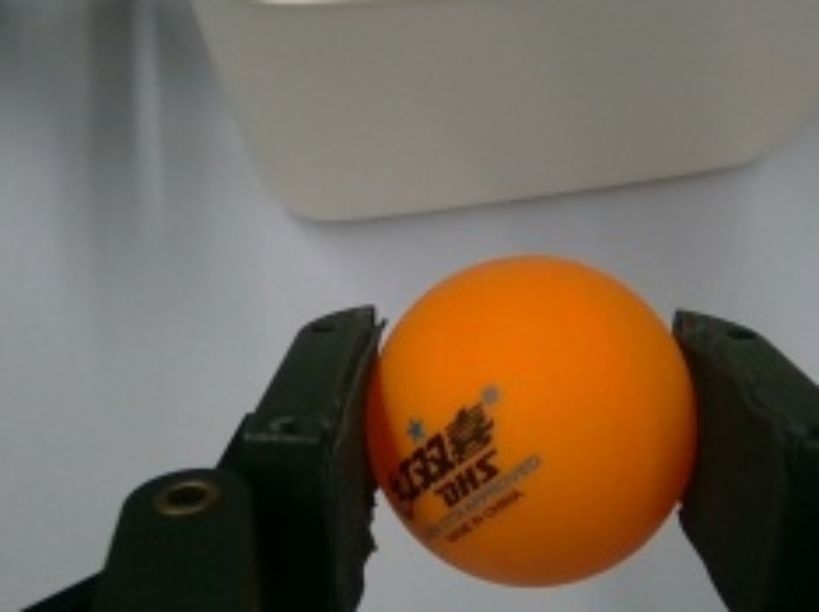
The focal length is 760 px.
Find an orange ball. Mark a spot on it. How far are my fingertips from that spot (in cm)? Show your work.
Where the fingertips would meet: pixel (507, 355), depth ≈ 11.2 cm
Orange ball: pixel (533, 393), depth ≈ 7.9 cm
Ahead = object depth − fingertip depth = 7.9 − 11.2 = -3.3 cm
Right of the fingertips ≈ 0.0 cm
Down from the fingertips ≈ 0.2 cm
Distance = √(ahead² + right² + down²) = √((-3.3)² + 0.0² + 0.2²) = 3.3 cm
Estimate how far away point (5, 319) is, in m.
0.311
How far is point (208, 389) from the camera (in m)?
0.309
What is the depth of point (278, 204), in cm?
34.0
